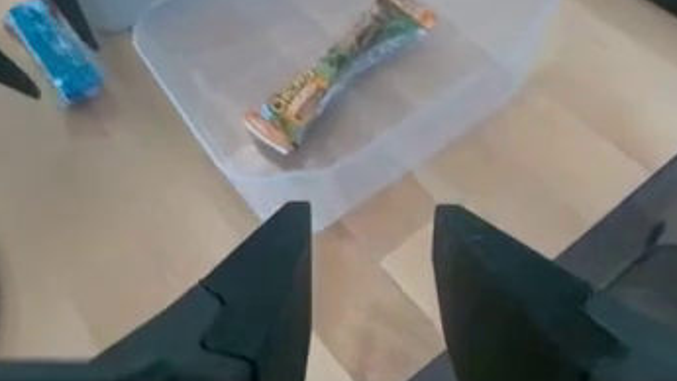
The point at <485, 105> has a depth from the camera of 14 inches.
The point at <589, 177> has a depth from the camera of 14 inches.
The point at <416, 303> has a depth from the camera of 13 inches.
